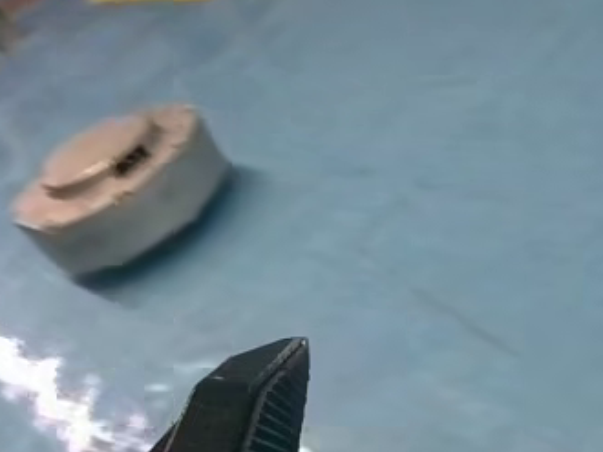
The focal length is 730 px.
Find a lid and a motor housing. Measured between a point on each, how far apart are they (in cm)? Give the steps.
Lid: at (106, 149), depth ≈ 32.4 cm
Motor housing: at (119, 187), depth ≈ 30.6 cm
Difference in the image plane ≈ 2.3 cm
Depth difference = 32.4 − 30.6 = 1.8 cm
Distance = √(difference in the image plane² + depth difference²) = √(2.3² + 1.8²) = 2.9 cm
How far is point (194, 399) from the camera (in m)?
0.078
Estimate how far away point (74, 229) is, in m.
0.306
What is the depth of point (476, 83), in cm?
31.1
